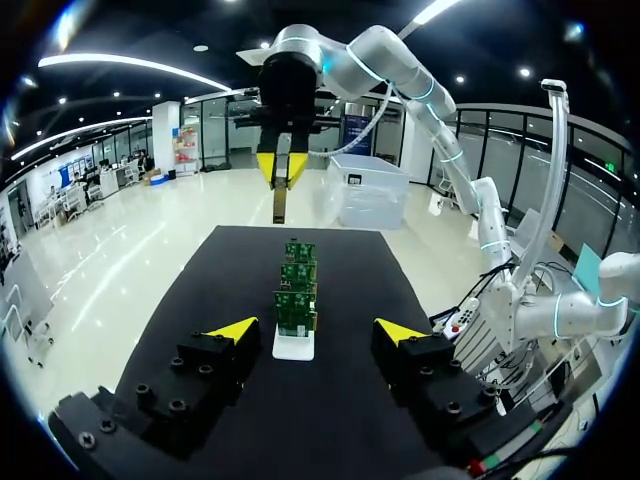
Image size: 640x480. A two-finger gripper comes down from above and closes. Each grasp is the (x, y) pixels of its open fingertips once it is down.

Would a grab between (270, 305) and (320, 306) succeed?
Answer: Yes

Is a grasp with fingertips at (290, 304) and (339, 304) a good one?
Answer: No

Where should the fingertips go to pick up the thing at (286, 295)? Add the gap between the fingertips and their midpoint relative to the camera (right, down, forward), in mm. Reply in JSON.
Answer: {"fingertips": [[270, 308], [320, 302]], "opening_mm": 81, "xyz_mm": [-43, 100, 328]}

